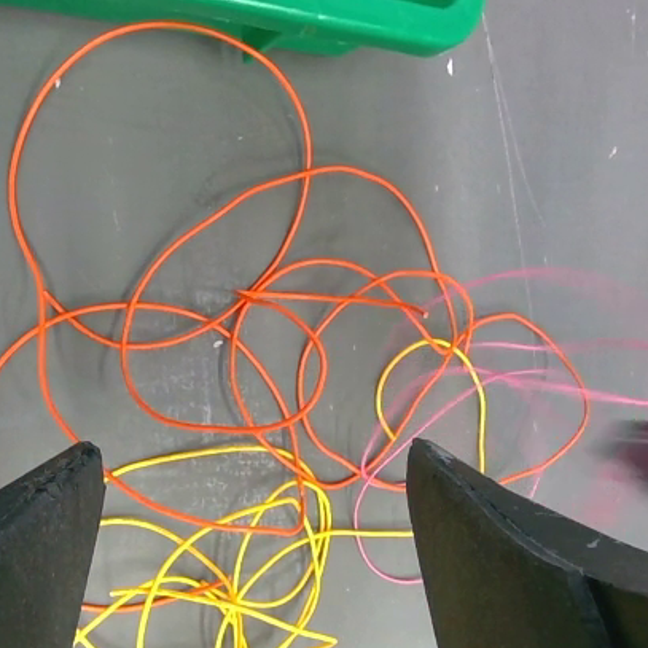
Input: For the next grasp on the adjoining green bin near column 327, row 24, shift left or shift right?
Output: right
Input: if the hand moves 0.25 m straight ahead, does it still fall short of the adjoining green bin
Output: no
